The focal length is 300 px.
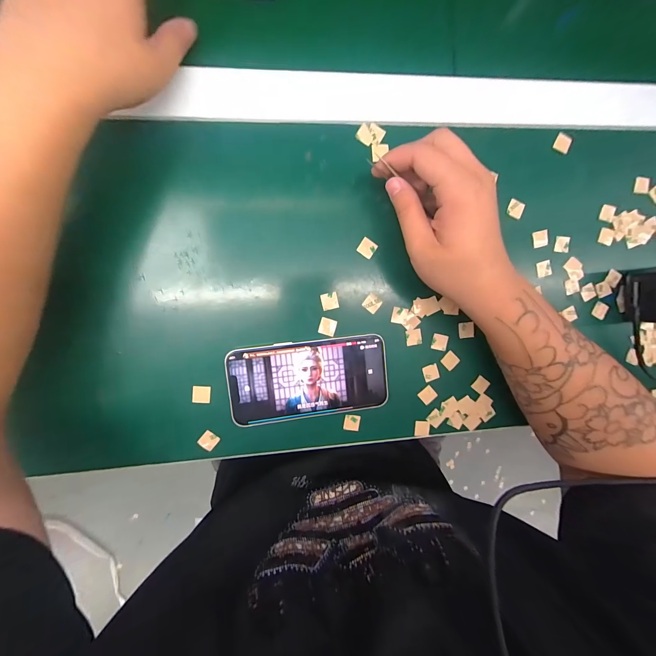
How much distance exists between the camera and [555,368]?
0.245 metres

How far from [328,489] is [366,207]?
271 mm

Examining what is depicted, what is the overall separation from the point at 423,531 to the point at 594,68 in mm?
925

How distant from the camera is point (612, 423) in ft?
0.794

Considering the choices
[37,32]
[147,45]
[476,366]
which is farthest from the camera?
[476,366]

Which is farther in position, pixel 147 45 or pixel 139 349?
pixel 139 349

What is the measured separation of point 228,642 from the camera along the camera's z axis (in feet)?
0.508

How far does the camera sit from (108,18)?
18.5 cm

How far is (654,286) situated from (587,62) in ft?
2.170

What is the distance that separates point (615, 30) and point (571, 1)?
12.7 cm

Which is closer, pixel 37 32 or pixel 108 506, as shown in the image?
pixel 37 32

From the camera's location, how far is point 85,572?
90.2cm

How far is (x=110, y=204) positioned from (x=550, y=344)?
38.3 cm

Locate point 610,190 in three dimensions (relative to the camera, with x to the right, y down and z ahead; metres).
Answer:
(0.290, -0.141, 0.308)

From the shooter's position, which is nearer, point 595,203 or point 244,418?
point 244,418

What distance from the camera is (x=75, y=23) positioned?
179mm

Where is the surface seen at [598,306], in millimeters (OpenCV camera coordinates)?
(284, -22, 314)

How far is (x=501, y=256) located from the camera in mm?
233

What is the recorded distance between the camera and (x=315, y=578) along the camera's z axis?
202 mm

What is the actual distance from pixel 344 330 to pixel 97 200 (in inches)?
9.48

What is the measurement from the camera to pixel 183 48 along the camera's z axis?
0.759 feet

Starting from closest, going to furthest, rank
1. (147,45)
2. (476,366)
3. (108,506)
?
(147,45)
(476,366)
(108,506)

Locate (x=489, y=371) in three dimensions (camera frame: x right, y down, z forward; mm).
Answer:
(165, 44, 306)
